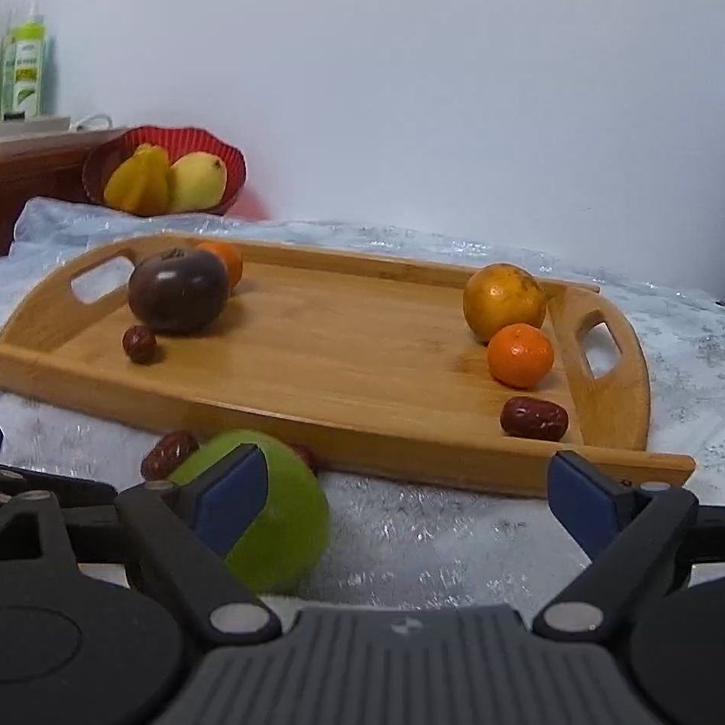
Input: Suppose the picture is rotated 270 degrees counterclockwise. Is the large yellow-orange fruit near (499, 296) then in the bottom or top half?
Output: bottom
Input: Sorting detections by x descending, would the large yellow-orange fruit near (499, 296) come after or before an object sitting exactly at the image centre?
Output: before
